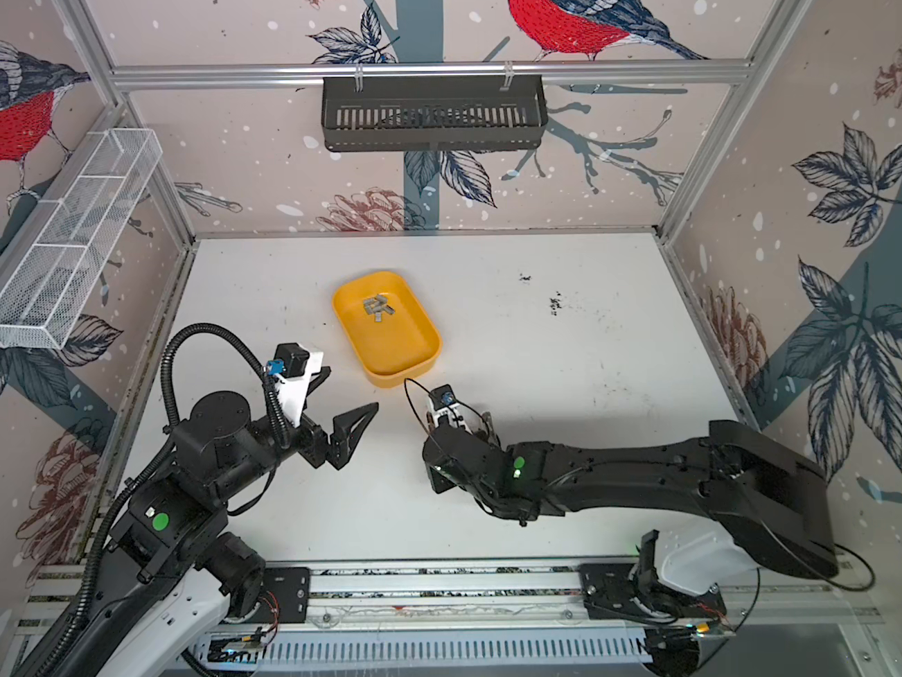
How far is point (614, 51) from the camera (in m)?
0.939
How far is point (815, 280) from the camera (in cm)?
79.7
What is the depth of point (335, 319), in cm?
102.4
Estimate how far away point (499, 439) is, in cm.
88.6
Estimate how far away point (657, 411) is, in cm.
93.7
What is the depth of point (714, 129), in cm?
104.2
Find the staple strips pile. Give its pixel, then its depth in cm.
(378, 304), 109.4 cm
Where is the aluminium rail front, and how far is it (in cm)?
(515, 598), 75.9 cm
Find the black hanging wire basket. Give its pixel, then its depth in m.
(509, 112), 0.952 m
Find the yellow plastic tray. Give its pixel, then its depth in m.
(395, 344), 1.035 m
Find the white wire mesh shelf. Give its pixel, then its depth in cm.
(37, 305), 71.1 cm
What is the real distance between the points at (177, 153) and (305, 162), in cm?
27.3
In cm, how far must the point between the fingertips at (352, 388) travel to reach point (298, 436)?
10.8
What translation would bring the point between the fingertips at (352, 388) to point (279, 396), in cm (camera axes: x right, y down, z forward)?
-7.3, -1.4, -10.3
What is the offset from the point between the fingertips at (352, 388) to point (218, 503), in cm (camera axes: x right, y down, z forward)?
-12.1, 8.0, -16.1
